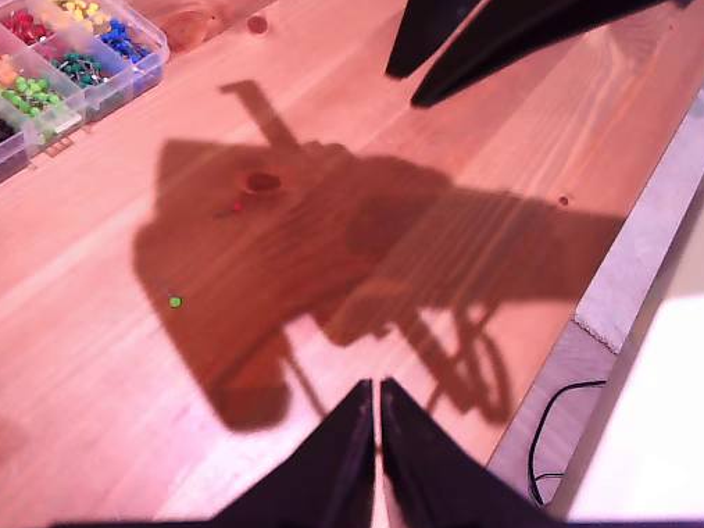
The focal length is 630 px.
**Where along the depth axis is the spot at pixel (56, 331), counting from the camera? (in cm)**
22.5

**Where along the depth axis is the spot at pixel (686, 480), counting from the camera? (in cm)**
26.8

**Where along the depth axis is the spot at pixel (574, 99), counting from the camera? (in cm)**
39.0

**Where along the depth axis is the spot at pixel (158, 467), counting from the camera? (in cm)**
21.4

